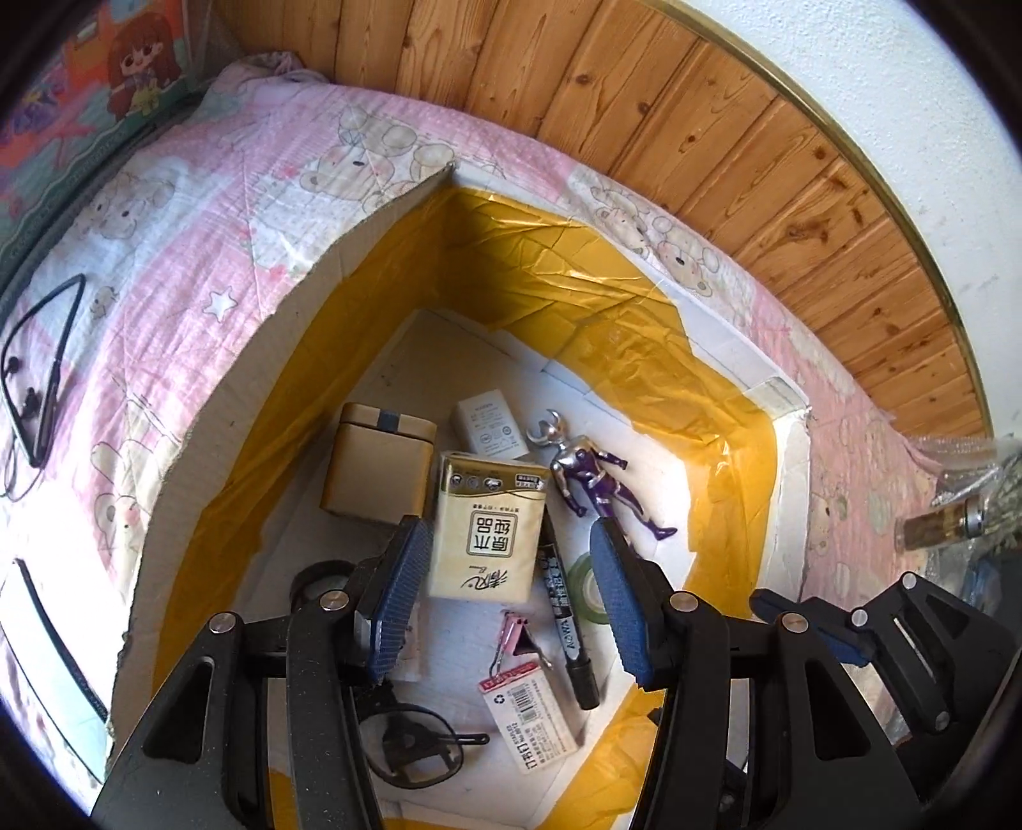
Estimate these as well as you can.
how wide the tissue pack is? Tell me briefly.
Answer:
Best guess: 2.0 in.
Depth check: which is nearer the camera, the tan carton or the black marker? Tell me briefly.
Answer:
It looks like the tan carton is nearer.
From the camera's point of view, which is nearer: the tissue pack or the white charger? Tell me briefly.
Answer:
The tissue pack is closer to the camera.
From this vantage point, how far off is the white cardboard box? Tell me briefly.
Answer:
Estimated at 4.1 in.
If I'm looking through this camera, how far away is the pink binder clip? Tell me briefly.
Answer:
7.5 in or so.
